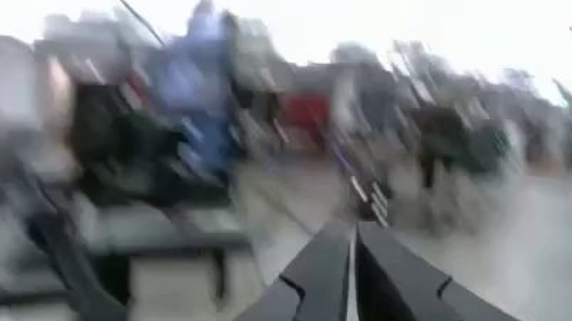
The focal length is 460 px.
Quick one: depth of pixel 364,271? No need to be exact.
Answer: 9 centimetres
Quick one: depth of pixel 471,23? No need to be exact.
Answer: 508 centimetres
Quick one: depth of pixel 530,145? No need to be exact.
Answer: 566 centimetres
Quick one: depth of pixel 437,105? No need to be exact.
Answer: 538 centimetres
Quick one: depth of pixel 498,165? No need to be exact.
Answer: 573 centimetres
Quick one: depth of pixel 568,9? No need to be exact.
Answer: 493 centimetres
